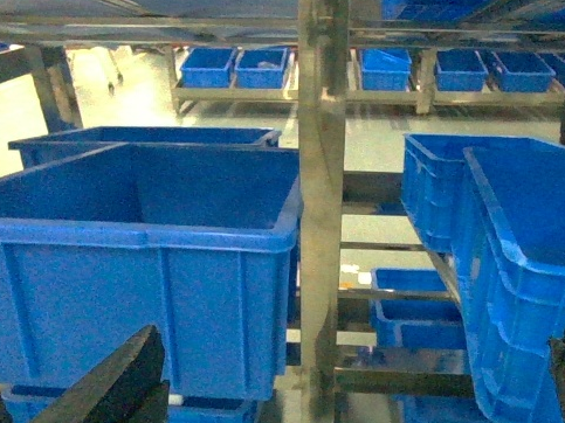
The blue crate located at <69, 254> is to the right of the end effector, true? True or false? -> false
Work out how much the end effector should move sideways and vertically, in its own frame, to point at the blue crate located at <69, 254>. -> Left: 21.8 cm / down: 14.4 cm.
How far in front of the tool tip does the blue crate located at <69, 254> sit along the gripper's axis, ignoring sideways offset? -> Roughly 25.8 cm.
